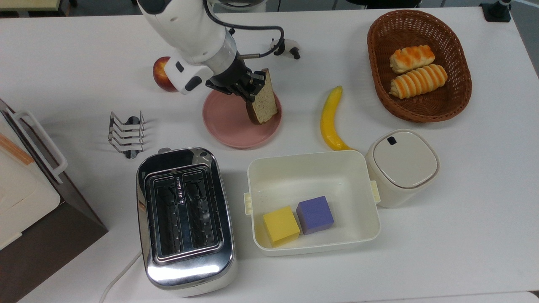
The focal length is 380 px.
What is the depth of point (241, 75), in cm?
69.5
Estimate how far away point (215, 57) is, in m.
0.60
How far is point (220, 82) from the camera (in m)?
0.68
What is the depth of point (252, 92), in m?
0.77
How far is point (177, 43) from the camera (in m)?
0.56
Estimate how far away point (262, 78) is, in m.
0.72
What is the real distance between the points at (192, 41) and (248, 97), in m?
0.26
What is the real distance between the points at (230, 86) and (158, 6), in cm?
26.2
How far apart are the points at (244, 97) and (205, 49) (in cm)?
22.9
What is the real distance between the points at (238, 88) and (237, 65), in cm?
7.9
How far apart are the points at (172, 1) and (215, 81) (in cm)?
20.4
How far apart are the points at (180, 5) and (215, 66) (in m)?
0.14
